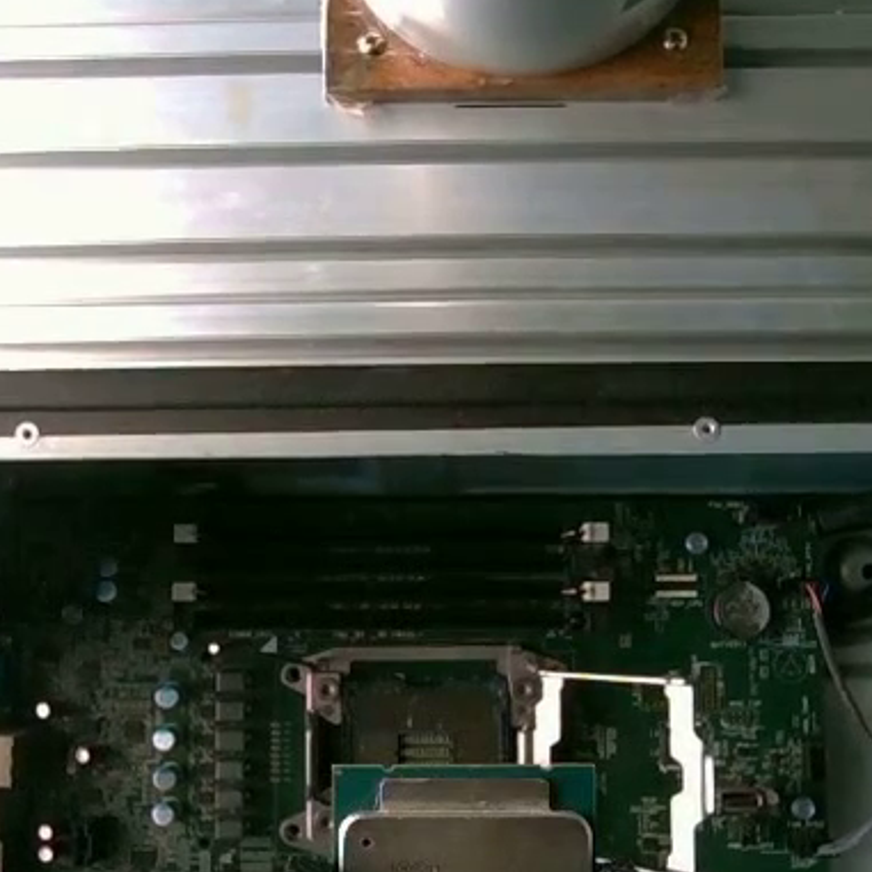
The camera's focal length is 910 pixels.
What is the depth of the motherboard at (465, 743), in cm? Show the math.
Actual size ≈ 28.4 cm
Endpoints: (14, 739), (822, 747)
Size in pixels = √((822 - 14)² + (747 - 739)²) = 808 px
Distance from the camera = focal length · actual size / size in pixels = 910 · 28.4 / 808 = 32.0 cm
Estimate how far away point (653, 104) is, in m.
0.36
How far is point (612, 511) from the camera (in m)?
0.33
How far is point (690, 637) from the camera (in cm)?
32.7
